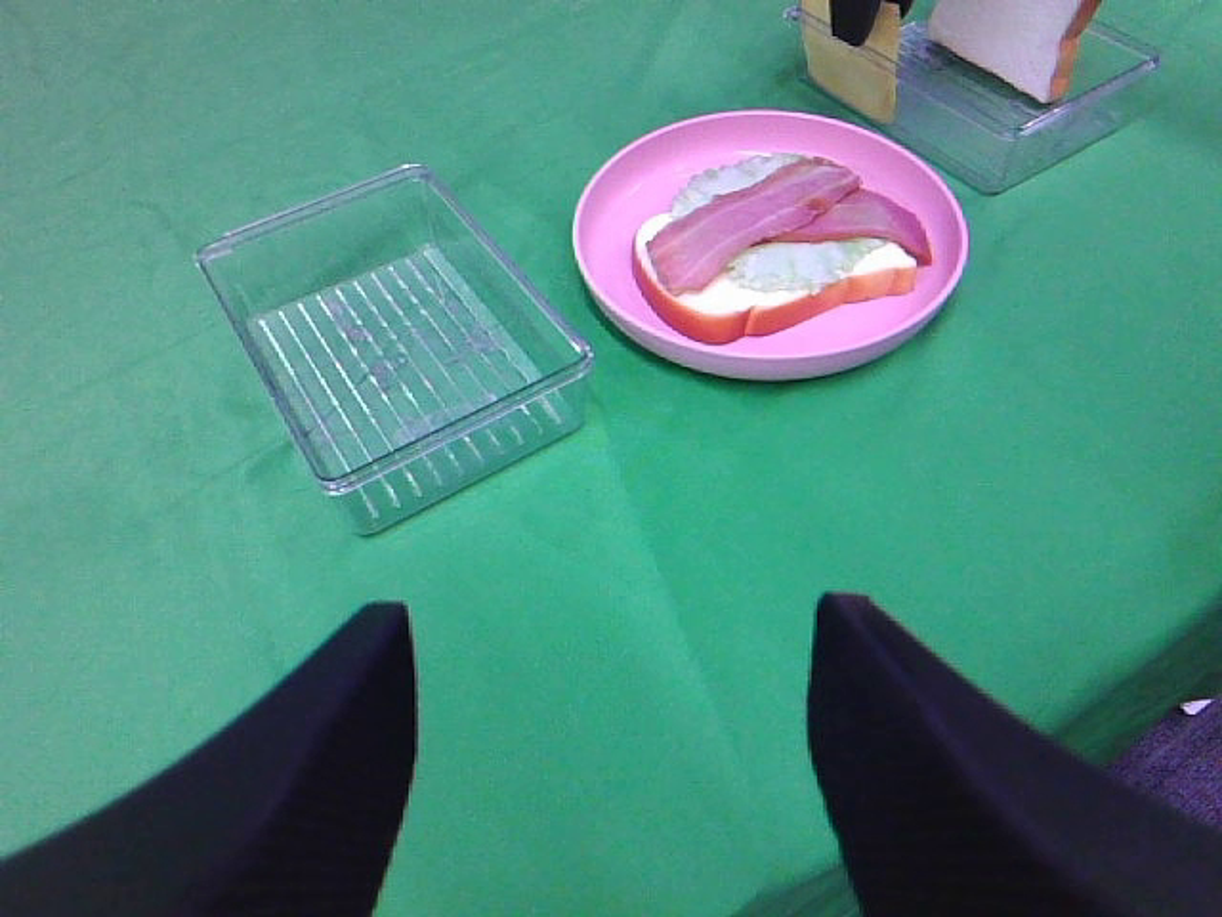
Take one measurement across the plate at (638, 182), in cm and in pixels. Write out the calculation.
True size ≈ 21.0 cm
Edge pixels: (573, 244), (967, 244)
Size in pixels = 967 - 573 = 394 px
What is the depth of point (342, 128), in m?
0.652
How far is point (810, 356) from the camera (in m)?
0.455
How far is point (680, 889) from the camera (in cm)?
33.0
